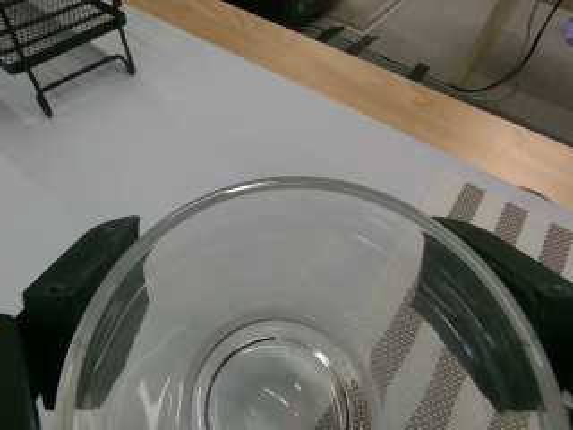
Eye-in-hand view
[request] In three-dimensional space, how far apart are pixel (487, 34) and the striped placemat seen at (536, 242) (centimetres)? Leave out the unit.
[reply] 131.1
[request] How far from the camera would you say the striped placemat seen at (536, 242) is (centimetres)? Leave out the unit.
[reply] 20.5
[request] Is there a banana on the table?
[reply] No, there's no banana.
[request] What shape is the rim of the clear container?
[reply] Round
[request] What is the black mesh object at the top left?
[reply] A wire rack
